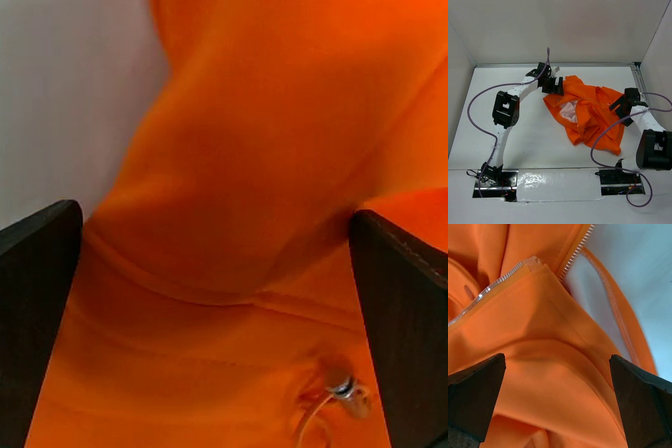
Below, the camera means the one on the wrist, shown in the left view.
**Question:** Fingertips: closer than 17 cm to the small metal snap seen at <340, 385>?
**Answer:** Yes

